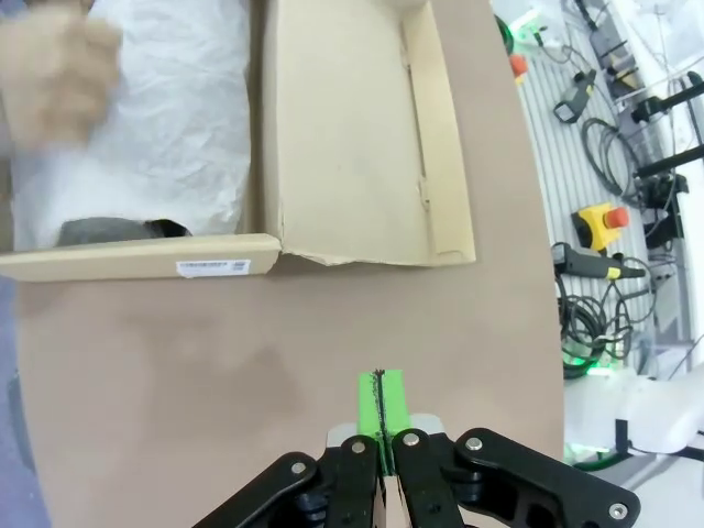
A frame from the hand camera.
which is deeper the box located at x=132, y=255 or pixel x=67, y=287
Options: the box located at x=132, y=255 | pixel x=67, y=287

pixel x=67, y=287

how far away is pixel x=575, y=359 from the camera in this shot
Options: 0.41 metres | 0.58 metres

0.58 metres

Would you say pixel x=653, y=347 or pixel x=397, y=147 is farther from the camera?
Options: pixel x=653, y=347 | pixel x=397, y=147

pixel x=653, y=347

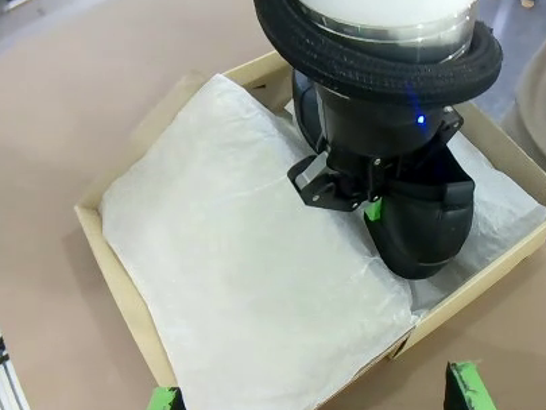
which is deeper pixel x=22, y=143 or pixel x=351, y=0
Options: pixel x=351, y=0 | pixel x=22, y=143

pixel x=22, y=143

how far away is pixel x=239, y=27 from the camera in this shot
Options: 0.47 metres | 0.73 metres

0.73 metres

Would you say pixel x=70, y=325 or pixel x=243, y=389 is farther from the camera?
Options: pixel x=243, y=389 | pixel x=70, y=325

pixel x=70, y=325

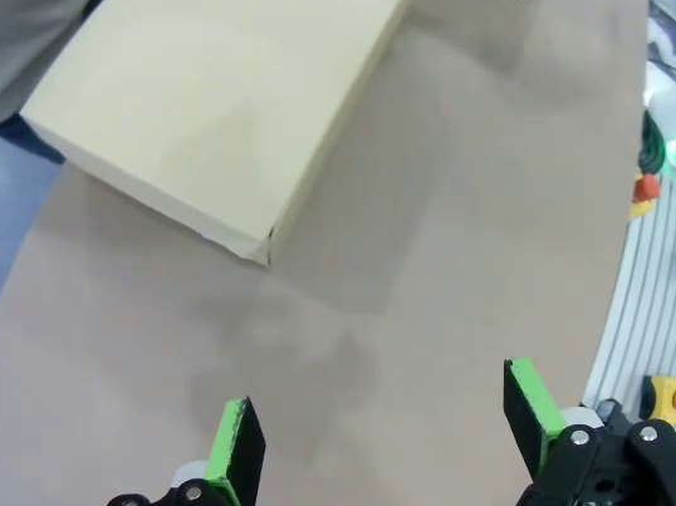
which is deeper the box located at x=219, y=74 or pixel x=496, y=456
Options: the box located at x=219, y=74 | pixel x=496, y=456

pixel x=496, y=456

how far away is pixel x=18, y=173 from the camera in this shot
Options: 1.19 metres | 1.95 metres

1.19 metres

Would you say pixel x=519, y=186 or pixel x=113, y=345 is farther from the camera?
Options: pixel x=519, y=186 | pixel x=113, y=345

pixel x=519, y=186

